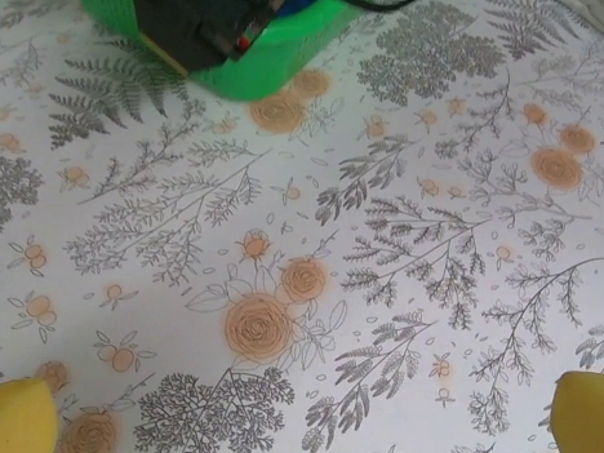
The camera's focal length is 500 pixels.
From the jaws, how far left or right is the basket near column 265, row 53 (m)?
0.021 to the left
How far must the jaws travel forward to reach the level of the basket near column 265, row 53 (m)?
0.250
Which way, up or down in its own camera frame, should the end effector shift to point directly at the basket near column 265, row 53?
up
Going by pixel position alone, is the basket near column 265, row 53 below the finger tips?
no
